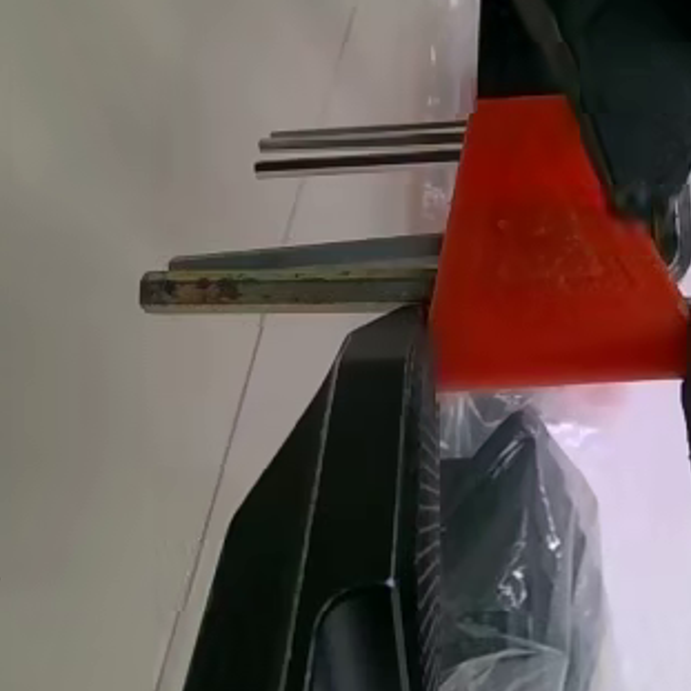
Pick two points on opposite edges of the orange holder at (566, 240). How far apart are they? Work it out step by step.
True span ≈ 2.4 cm
Edges: (443, 246), (650, 236)
Apparent span = √((650 - 443)² + (246 - 236)²) = 207 px
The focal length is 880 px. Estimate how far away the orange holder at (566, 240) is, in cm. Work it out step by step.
Distance = focal length · true span / apparent span = 880 · 2.4 / 207 = 10.2 cm
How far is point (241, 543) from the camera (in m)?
0.064
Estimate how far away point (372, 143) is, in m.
0.144
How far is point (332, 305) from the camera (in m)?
0.107
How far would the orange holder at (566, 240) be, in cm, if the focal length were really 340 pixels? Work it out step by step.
Distance = focal length · true span / apparent span = 340 · 2.4 / 207 = 3.9 cm
